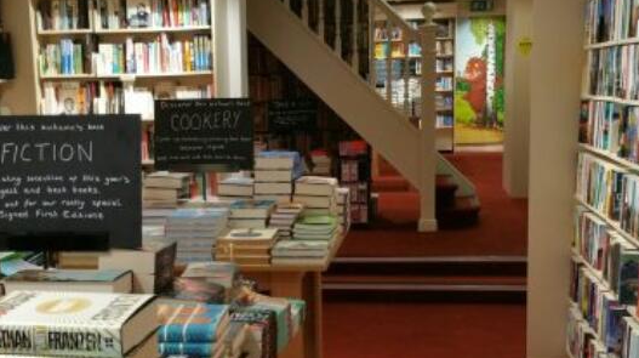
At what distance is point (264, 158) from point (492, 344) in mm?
2178

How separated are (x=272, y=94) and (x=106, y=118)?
23.8ft

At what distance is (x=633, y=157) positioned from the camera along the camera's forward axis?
3.82m

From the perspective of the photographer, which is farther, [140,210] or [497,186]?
[497,186]

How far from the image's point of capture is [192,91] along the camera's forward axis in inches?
285

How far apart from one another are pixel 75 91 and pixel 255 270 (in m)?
3.93

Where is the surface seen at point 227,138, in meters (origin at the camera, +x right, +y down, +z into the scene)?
(-0.45, -0.19, 4.29)

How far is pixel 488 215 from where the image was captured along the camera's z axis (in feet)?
31.2

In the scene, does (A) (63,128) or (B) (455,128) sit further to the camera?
(B) (455,128)

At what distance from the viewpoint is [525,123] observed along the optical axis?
10695 mm

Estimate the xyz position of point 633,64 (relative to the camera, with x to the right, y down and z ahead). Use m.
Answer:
(1.29, -0.46, 3.79)

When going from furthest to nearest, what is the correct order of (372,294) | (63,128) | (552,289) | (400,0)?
1. (400,0)
2. (372,294)
3. (552,289)
4. (63,128)

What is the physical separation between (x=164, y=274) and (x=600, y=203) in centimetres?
265

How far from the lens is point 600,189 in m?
4.36

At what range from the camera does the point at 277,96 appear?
9.45 metres

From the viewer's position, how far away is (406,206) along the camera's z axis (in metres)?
10.2

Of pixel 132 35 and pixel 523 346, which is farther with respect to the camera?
pixel 132 35

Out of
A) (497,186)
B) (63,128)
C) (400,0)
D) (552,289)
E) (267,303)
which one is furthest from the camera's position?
(400,0)

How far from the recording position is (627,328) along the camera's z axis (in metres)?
3.78

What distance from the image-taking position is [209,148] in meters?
4.31

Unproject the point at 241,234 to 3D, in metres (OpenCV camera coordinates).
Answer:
(-0.34, 0.24, 3.82)

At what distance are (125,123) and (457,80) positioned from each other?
1675 centimetres

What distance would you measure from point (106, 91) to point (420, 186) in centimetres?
327
